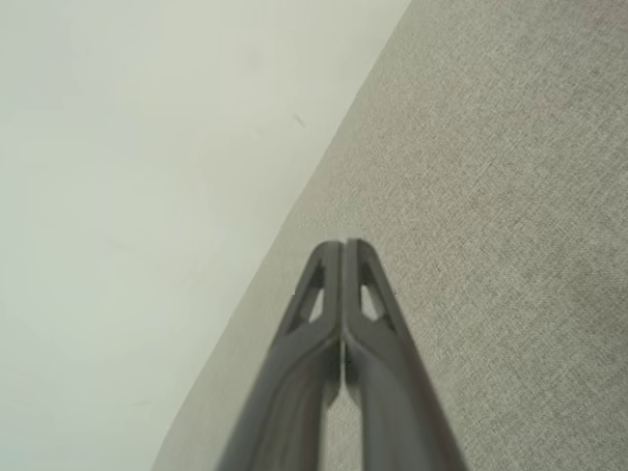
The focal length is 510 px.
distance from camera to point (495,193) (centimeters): 23
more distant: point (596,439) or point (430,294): point (430,294)
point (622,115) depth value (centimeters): 18
